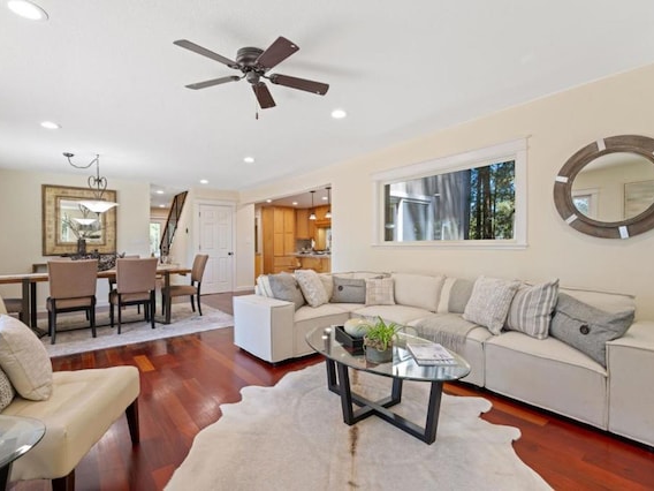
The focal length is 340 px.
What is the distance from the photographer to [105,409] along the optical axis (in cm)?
160

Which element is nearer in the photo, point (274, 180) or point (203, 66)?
point (203, 66)

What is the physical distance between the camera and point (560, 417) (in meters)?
2.23

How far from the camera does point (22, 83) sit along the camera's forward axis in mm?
2685

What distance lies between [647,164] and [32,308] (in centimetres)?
682

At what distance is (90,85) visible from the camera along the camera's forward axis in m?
2.72

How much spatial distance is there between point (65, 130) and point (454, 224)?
455cm

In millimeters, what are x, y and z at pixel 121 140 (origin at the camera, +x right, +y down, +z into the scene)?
(-2518, -1290, 4127)

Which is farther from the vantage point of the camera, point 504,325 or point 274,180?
point 274,180

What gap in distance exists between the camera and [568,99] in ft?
9.39

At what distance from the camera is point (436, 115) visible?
3457 millimetres

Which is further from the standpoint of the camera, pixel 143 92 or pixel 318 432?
pixel 143 92

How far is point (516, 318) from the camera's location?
2.68 meters

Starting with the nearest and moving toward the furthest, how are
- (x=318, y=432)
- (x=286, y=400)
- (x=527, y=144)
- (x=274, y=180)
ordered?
1. (x=318, y=432)
2. (x=286, y=400)
3. (x=527, y=144)
4. (x=274, y=180)

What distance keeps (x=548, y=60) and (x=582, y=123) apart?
2.42 feet

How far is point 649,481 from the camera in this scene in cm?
165

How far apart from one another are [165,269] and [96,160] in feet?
6.56

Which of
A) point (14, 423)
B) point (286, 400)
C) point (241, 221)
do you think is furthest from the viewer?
point (241, 221)

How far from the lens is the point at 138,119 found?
347 centimetres

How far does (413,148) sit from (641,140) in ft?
7.11

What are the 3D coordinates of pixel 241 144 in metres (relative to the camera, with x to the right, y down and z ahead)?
(-1.13, -1.32, 4.42)

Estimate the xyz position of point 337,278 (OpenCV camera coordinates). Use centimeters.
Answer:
(13, 40, 412)

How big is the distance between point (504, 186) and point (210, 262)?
636 cm
